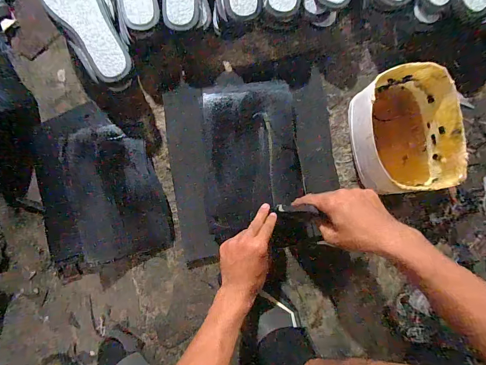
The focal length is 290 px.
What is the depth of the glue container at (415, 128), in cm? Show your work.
Endpoints: (406, 63), (406, 193)
Real span ≈ 22.1 cm
Apparent span = 193 - 63 = 130 px
Depth = focal length * real span / apparent span = 290 * 22.1 / 130 = 49.3 cm
